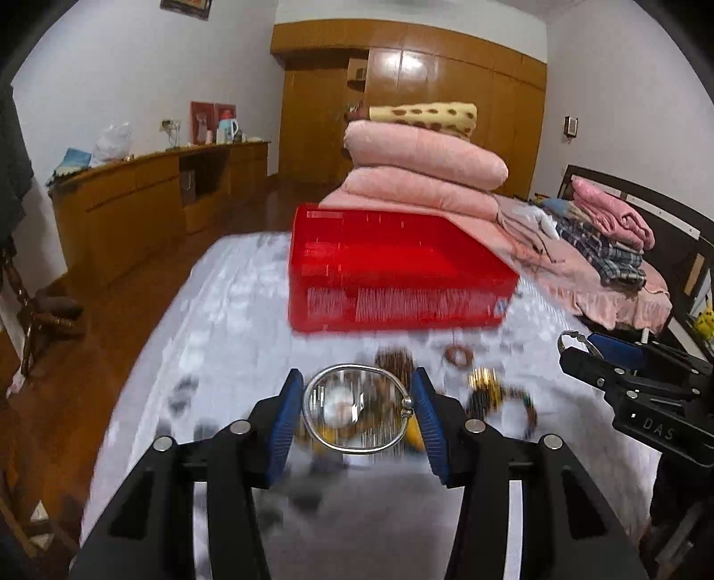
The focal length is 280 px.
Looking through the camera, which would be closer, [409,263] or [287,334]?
[287,334]

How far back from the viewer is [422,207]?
98.8 centimetres

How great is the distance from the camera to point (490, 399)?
18.6 cm

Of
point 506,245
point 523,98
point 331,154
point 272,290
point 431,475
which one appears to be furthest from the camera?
point 331,154

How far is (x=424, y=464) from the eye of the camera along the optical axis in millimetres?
154

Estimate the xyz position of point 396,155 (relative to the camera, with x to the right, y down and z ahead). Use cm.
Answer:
(14.6, -54.6, 89.4)

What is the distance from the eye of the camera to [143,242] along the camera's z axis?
1.195 m

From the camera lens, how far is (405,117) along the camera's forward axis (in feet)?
2.838

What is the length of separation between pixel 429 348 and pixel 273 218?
212.0 centimetres

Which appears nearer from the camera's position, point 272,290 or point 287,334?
point 287,334

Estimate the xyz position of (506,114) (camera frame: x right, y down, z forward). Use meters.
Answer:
(1.842, -2.332, 2.396)

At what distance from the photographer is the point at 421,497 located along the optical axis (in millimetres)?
134

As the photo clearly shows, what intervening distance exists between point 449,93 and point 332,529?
366.0cm

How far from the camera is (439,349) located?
0.255 metres

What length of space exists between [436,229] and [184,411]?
0.446 meters

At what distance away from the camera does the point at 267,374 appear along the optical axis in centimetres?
20.7

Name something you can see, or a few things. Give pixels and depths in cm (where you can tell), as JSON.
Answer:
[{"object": "open red box", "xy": [393, 267]}, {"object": "silver bangle", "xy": [404, 403]}, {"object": "wooden sideboard", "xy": [133, 200], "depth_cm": 103.9}]

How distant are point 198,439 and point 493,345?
284 mm
